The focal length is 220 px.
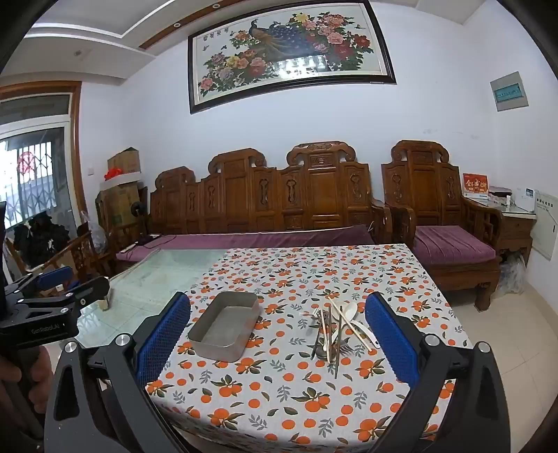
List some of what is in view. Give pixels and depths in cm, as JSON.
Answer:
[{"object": "white spoon", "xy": [352, 314], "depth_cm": 48.2}, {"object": "orange-printed cloth", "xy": [286, 401], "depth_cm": 29.9}]

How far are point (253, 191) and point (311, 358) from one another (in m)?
1.47

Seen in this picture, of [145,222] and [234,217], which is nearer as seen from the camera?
[234,217]

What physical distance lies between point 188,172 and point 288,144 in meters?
0.98

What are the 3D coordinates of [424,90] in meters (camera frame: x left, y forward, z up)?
(-1.188, 1.127, 1.171)

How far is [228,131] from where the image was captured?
166.9 centimetres

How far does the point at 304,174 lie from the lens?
1579 millimetres

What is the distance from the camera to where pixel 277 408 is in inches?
11.20

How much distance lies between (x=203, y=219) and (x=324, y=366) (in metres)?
1.71

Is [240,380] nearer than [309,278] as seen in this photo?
Yes

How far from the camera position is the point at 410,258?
2.392 ft

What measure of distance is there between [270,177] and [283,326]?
1336 millimetres

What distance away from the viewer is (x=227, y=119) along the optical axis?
1.64 m

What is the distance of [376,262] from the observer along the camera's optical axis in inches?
29.23

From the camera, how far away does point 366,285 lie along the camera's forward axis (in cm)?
62.2

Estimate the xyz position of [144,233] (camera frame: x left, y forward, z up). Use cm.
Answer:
(138.9, 193.0, 1.8)

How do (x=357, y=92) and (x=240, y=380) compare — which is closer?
(x=240, y=380)

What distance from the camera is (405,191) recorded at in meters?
1.38
